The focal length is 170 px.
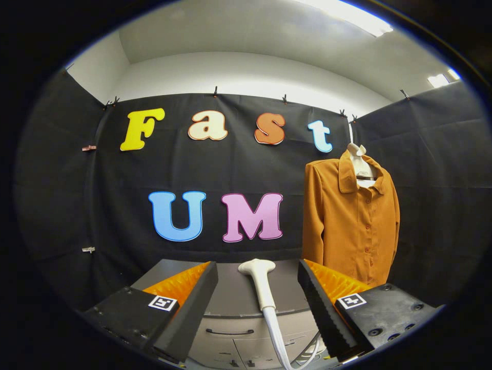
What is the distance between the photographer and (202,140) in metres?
0.94

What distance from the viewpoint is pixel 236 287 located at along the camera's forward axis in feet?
1.25

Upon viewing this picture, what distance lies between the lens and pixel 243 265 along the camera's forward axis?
1.515 feet

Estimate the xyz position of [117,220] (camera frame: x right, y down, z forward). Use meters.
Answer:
(-0.789, 0.228, 0.773)

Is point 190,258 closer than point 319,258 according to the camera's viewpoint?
No

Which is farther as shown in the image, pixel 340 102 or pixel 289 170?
pixel 340 102

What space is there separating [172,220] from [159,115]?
2.474 ft

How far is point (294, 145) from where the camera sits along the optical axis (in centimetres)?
107.6

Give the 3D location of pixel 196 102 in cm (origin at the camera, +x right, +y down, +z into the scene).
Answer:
(-33.9, -63.4, 96.0)

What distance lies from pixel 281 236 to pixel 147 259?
0.85 metres

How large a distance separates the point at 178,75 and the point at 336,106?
144.8 centimetres

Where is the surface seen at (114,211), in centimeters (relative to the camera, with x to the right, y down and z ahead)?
(-80.1, 16.5, 77.6)

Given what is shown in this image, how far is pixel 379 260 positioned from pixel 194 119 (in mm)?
1245

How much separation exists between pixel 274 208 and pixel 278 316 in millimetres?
771

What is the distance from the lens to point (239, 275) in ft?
1.51

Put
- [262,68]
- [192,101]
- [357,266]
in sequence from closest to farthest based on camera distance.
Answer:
[357,266]
[192,101]
[262,68]

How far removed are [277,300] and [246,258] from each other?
637 mm

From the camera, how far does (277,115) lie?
107.7 centimetres

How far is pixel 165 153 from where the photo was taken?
0.89m

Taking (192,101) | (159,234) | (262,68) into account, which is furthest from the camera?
(262,68)

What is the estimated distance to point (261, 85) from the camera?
3.714ft

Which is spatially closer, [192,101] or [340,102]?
[192,101]

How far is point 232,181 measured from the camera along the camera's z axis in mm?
959
